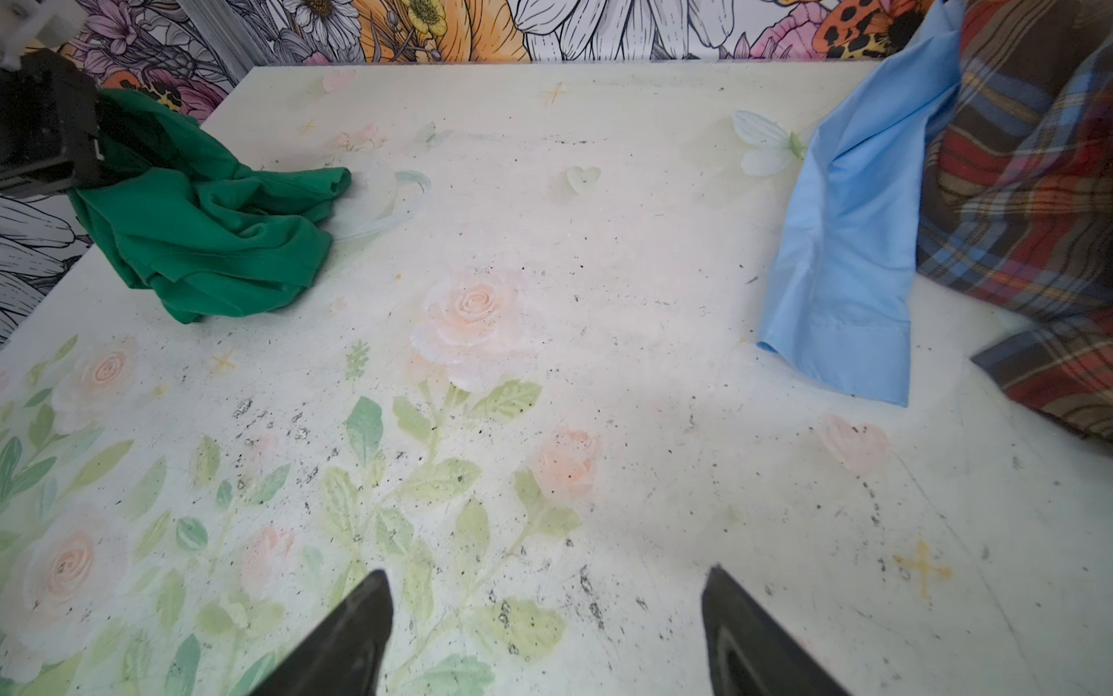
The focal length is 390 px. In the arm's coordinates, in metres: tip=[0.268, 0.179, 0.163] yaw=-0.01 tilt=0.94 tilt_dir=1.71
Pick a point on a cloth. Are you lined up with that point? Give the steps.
Cloth: pixel (203, 228)
Where the gripper would land if lowered vertically: (594, 578)
Error right in the image ≈ -0.295 m
Error up in the image ≈ 0.238 m
Image right, in the arm's axes = (cos(yaw), sin(yaw)) = (cos(-0.01), sin(-0.01)) = (1.000, -0.010)
Image up, in the arm's axes = (-sin(yaw), cos(yaw)) = (0.010, 1.000)
Move = error right · image right + error up · image up = -0.295 · (1.000, -0.010) + 0.238 · (0.010, 1.000) = (-0.293, 0.241) m
Target = tip + move = (0.268, 0.179) + (-0.293, 0.241) = (-0.025, 0.420) m
Length of the move = √((-0.293)² + 0.241²) = 0.379 m
Lined up (within 0.02 m)? 0.379 ≥ 0.02, so no
